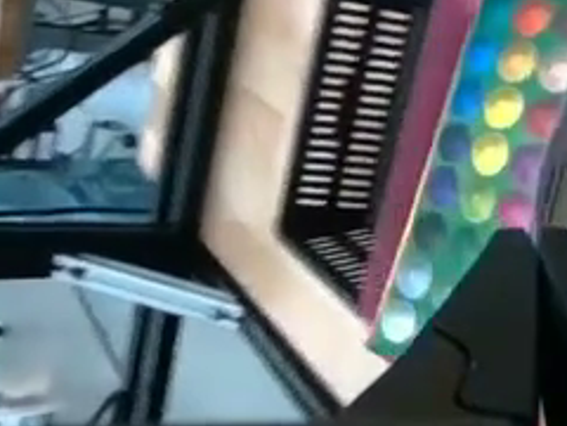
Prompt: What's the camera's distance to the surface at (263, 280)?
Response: ~23.1 inches.

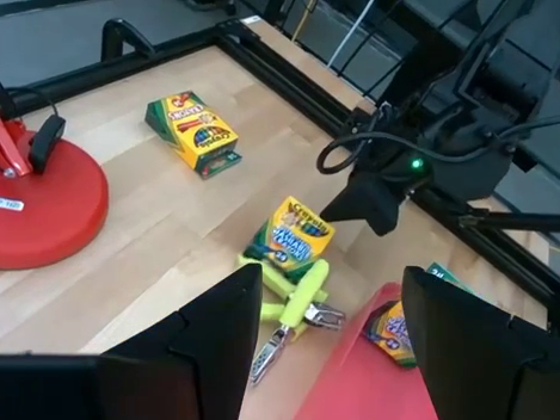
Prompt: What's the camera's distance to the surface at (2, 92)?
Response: ~12.2 inches.

